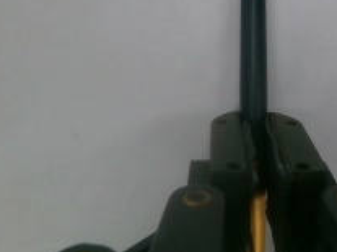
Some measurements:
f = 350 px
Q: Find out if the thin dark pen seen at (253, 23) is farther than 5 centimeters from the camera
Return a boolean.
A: true
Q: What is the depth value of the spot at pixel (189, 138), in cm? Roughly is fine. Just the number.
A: 11
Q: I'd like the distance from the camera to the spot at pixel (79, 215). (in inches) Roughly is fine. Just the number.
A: 5
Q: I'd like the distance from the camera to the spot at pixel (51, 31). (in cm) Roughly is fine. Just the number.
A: 12
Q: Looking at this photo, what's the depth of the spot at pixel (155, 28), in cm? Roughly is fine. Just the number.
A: 11
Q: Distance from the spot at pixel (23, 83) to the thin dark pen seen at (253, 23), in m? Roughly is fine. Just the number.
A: 0.07
